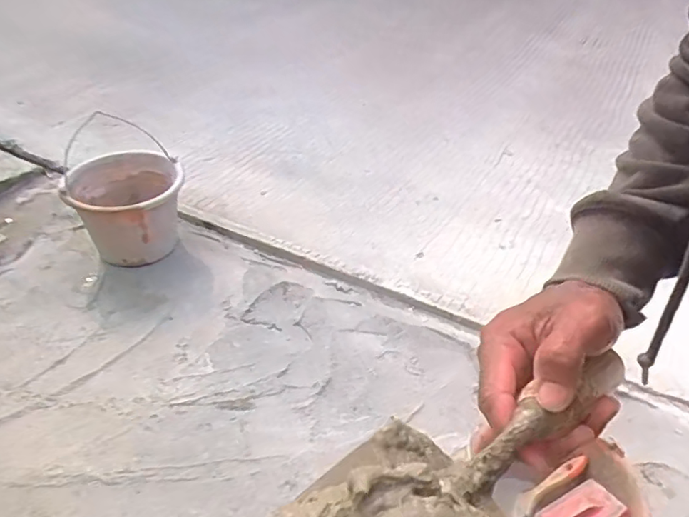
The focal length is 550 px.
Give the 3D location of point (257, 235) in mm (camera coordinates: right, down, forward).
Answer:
(-213, -57, 1335)

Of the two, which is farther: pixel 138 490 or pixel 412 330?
pixel 412 330

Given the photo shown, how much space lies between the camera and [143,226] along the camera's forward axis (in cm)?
122.6

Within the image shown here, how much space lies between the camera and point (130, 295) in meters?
1.167

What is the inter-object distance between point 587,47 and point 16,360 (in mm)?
2323

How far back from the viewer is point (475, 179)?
5.071 ft

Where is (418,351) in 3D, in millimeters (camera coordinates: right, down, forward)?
(147, 185, 1088)

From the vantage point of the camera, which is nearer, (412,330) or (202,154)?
(412,330)

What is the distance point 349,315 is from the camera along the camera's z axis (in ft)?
3.798

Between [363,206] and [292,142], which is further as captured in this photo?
[292,142]

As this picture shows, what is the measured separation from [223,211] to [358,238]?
1.180 ft

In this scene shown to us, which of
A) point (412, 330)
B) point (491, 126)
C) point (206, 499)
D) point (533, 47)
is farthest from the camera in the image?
point (533, 47)

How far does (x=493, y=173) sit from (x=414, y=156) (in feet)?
0.769

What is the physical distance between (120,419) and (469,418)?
0.607 meters

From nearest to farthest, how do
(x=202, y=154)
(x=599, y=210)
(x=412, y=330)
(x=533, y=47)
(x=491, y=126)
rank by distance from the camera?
(x=599, y=210) → (x=412, y=330) → (x=202, y=154) → (x=491, y=126) → (x=533, y=47)

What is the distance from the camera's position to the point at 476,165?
1.597 meters

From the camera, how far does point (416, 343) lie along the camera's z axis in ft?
3.620

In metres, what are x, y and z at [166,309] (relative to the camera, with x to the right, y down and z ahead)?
(-0.372, 0.107, 1.144)

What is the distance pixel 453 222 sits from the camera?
138.6 cm

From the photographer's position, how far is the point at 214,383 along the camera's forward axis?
39.86 inches

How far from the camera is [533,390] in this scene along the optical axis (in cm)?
29.4

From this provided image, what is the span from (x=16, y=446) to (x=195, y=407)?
0.936ft

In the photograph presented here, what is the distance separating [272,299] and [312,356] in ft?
0.579
